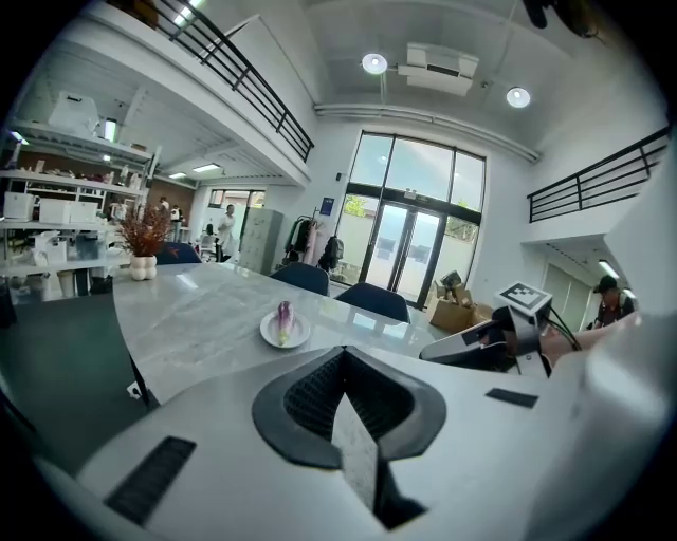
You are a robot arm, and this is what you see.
The range from the camera to the eggplant at [284, 316] is 0.37 m.
The depth of the spot at pixel [380, 313] is 0.74 m.
Measured in 3D, the distance from the eggplant at [284, 316] to the spot at pixel [428, 155] is 4.74 m.
The camera's distance to the spot at pixel [453, 138] comes out to 2.72 m.
The distance between the lens and the spot at pixel [230, 144] is 2.14 m.
From the viewpoint of this photo, the spot at pixel [428, 155] is 3.21 m away.
The distance from the camera to the spot at pixel [433, 140] is 3.03 m.
The 3D distance between the spot at pixel [478, 258] and the spot at pixel [230, 144] comes to 5.52 m.
